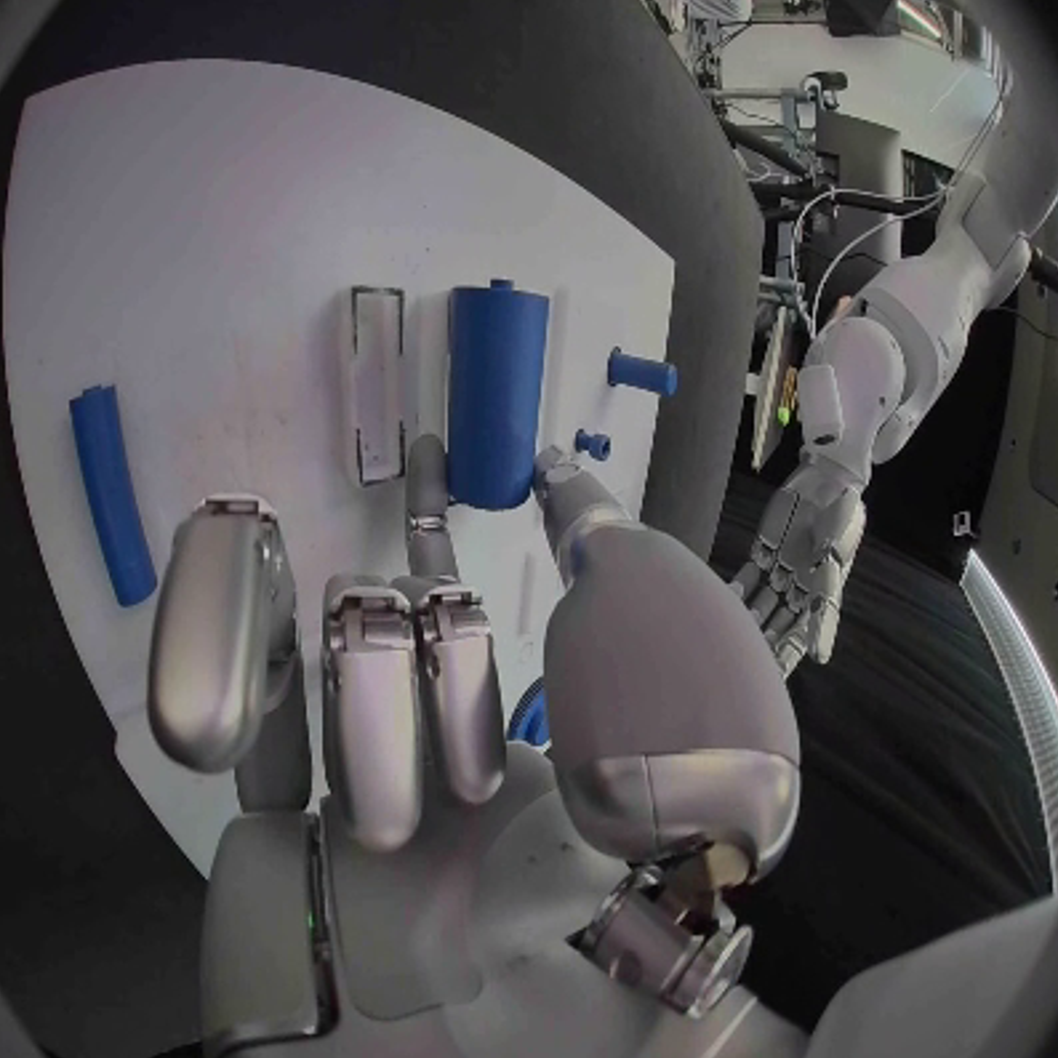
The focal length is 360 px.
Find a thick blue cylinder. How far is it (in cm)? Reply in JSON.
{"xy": [497, 334], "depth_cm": 10.6}
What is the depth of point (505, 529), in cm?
20.0
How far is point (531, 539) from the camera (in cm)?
22.0
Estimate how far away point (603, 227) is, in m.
0.186
